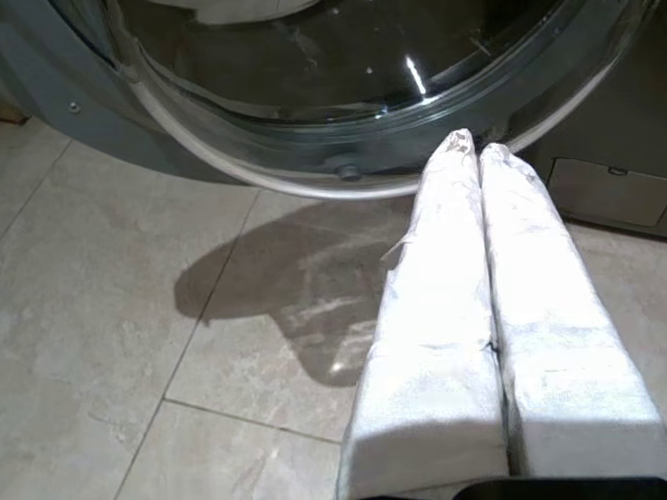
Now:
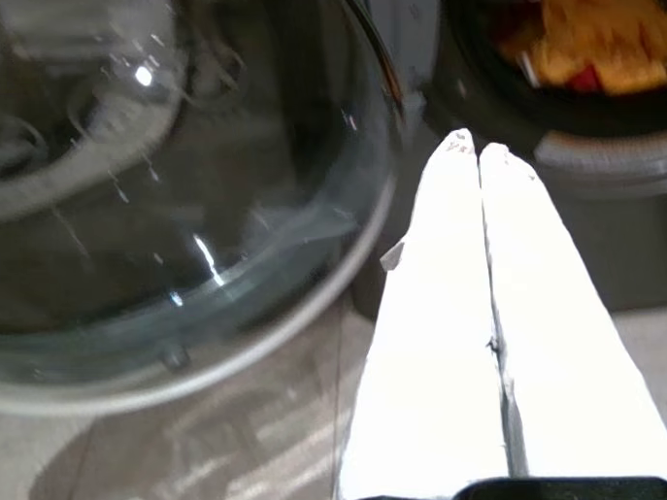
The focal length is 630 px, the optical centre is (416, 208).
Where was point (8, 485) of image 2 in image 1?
[158, 274]
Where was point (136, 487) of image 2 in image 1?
[267, 305]
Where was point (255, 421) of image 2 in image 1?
[385, 273]
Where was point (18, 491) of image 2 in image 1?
[166, 281]
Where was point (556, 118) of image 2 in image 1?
out of view
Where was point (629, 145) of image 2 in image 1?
out of view
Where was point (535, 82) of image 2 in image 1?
out of view
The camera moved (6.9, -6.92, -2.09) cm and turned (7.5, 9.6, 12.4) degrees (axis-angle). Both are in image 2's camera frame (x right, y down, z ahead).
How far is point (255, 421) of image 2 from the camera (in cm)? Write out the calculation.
Same point in image 1: (385, 273)
Lens distortion: small
Without the rotation = (385, 273) rotated by (-7.5, -9.6, -12.4) degrees = (301, 377)
Shift in x = 301 − 255 = 46 px
Pixels from centre = 301 − 416 = -115 px
Depth = (focal length × move right − pixels from centre × move ahead) ÷ shift = (630 × 6.9 − (-115) × (-2.09)) ÷ 46 = (4347 − 240.35) ÷ 46 = 4106.65 ÷ 46 = 89.3 cm
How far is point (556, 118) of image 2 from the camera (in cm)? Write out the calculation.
Same point in image 1: out of view, so can't triangulate
Depth by eye ≈ 76.2 cm
